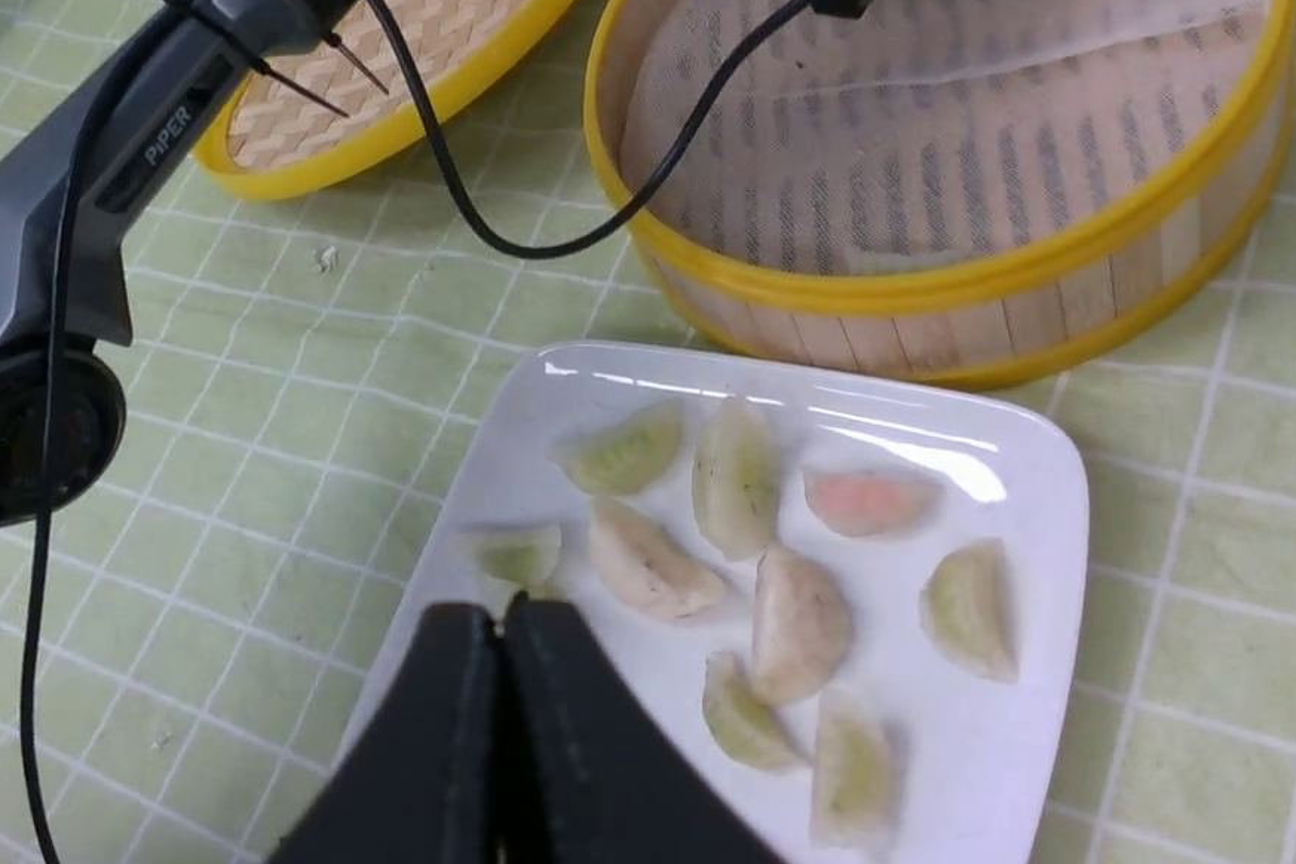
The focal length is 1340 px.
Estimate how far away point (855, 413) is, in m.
0.505
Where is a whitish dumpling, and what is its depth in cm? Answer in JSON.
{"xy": [962, 601], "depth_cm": 45.5}
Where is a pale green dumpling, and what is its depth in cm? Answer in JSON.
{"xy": [619, 457], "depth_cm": 53.0}
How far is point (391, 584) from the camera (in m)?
0.569
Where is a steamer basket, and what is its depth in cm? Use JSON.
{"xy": [982, 324], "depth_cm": 47.2}
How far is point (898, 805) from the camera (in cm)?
43.9
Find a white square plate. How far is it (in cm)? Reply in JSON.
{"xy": [976, 728], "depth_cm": 44.1}
